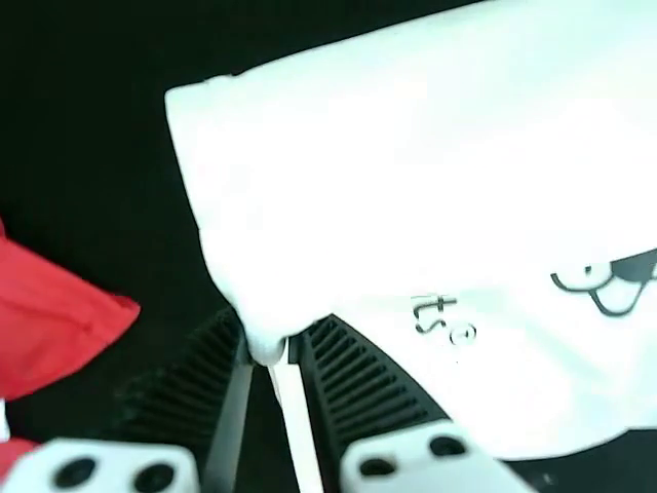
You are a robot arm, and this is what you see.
(1) I want to know how far the red shirt at <56, 318> is from the camera. In m, please. Leave out the unit.
Solution: 0.176
(2) What's the difference between how far the spot at <265, 399> is and how far the spot at <59, 134> is from the camera (m)? Leave out the unit.
Solution: 0.036
(3) What's the distance from my viewpoint to the spot at <51, 267> (m)? Leave out the unit.
Solution: 0.169
(4) Please report the distance between the lens and the spot at <205, 418>. In m, please. Leave out the unit.
Solution: 0.086
